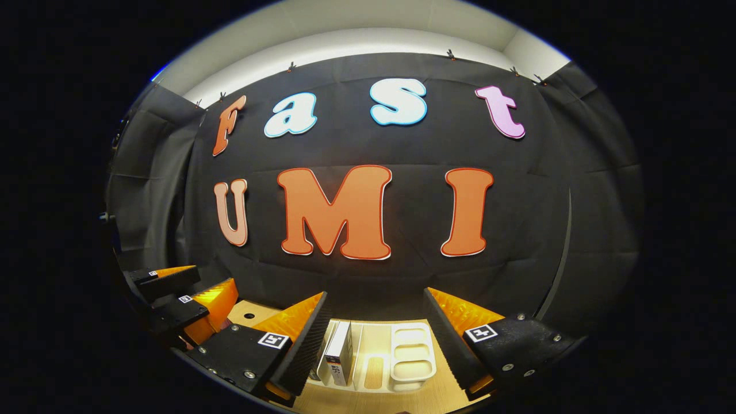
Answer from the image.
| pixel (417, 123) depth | 50.7 centimeters |
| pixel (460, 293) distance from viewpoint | 57.9 centimeters |
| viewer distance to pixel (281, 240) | 57.7 centimeters |
